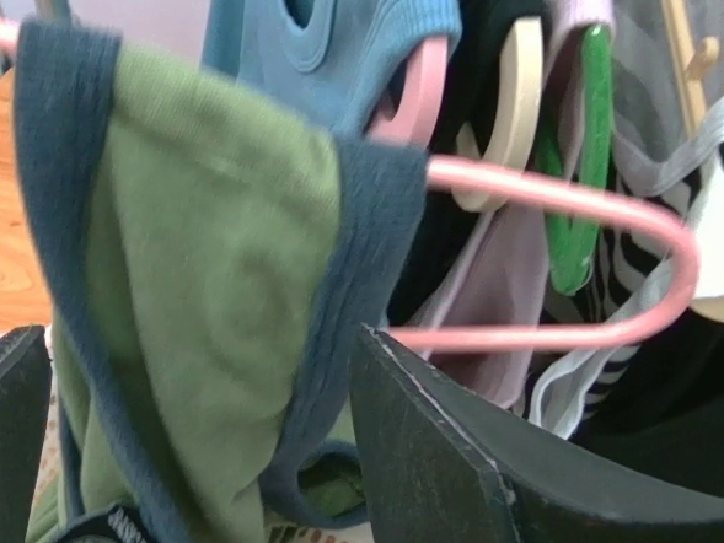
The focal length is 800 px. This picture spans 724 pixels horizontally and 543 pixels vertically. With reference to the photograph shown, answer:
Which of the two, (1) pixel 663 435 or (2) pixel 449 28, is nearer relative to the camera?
(2) pixel 449 28

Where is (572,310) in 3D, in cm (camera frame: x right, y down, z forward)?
(8.3, 1.6, 34.6)

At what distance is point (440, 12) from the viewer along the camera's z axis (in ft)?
0.742

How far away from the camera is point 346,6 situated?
0.926ft

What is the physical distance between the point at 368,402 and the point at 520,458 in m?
0.047

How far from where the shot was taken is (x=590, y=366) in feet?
1.145

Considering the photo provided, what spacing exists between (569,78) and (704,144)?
44 mm

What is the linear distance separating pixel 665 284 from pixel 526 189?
0.289ft

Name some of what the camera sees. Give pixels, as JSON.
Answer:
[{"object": "strap", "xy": [218, 226]}]

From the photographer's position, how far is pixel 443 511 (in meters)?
0.095

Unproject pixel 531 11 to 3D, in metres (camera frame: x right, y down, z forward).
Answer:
(0.046, -0.073, 0.233)

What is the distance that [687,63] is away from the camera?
255 millimetres

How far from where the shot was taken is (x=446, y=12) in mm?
227

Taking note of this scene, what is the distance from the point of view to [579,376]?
35.2 centimetres

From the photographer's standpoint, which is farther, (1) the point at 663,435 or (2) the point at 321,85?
(1) the point at 663,435

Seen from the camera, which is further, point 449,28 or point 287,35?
point 287,35

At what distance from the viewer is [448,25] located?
22.6 cm

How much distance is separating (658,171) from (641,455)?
5.88 inches
